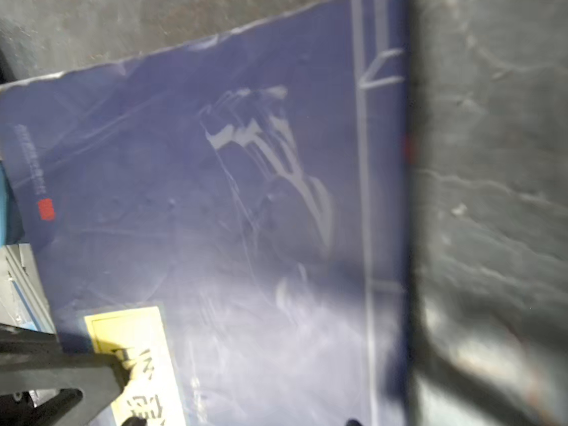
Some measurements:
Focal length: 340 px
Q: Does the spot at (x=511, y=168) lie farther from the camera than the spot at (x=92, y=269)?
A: Nope
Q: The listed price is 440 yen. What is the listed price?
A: The listed price is 440 yen.
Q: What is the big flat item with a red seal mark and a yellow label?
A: Book
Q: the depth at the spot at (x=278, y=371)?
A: About 11.6 cm
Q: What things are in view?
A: A blue book with a yellow label, a dark gripper jaw, and part of some other items at the left edge.
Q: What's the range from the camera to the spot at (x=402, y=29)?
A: About 8.9 cm
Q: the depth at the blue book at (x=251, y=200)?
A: About 10.7 cm
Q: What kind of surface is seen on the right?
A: A dark grey, creased surface
